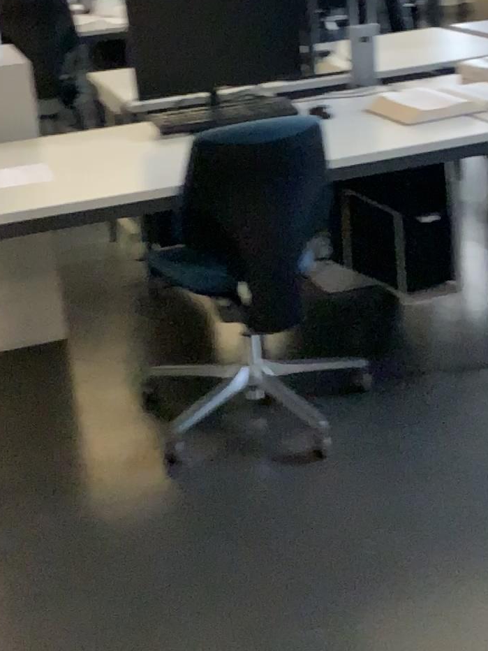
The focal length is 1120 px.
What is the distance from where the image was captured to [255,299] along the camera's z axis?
2964 mm

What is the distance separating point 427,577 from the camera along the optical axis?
8.11ft

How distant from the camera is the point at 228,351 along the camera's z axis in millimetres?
3047

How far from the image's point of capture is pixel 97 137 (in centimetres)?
329

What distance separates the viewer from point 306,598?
7.99ft

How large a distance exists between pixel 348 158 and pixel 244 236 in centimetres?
42

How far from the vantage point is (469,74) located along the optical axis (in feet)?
12.3

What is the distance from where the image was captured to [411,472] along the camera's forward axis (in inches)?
113

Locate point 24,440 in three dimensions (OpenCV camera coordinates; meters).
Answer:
(-0.61, 0.32, 3.19)

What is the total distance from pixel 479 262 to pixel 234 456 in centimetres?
97

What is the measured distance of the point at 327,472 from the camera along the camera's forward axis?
114 inches

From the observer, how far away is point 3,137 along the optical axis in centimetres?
350

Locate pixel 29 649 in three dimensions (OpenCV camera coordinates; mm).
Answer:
(-433, 652, 2354)

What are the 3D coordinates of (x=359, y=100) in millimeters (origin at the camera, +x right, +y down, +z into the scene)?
(368, -715, 3513)
